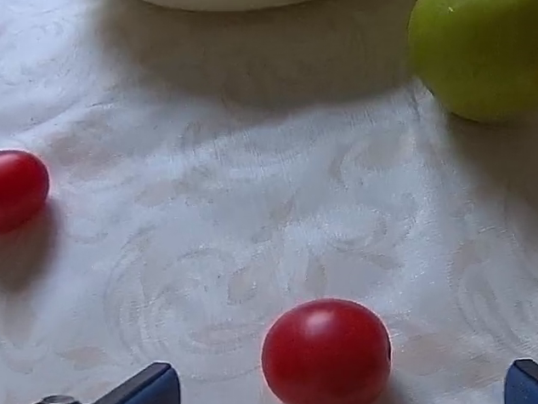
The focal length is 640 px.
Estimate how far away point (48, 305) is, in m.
0.189
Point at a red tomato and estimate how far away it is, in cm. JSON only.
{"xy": [325, 354], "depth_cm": 15.0}
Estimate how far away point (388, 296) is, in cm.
18.2
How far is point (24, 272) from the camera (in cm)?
19.7
